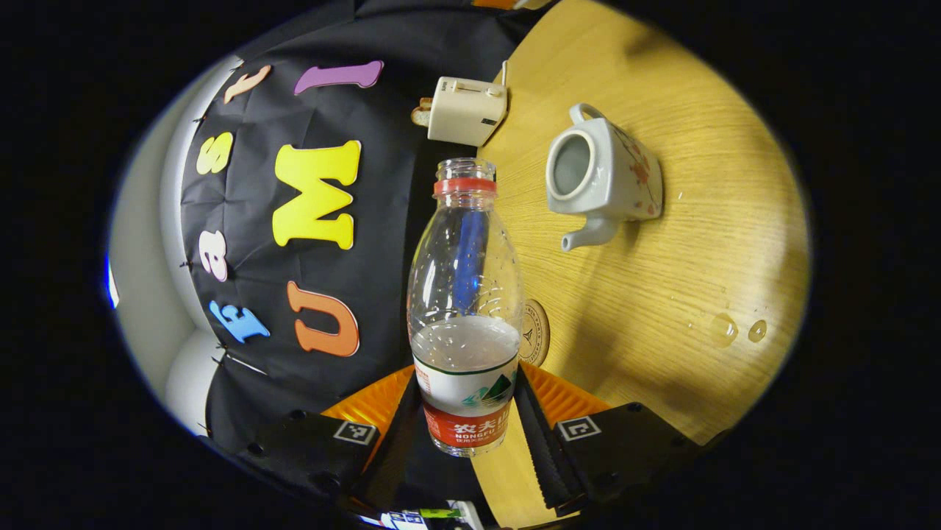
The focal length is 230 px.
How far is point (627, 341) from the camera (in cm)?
13.5
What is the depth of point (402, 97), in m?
0.464
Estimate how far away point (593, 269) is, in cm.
18.4
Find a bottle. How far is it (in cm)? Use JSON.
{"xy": [465, 278], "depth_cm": 9.4}
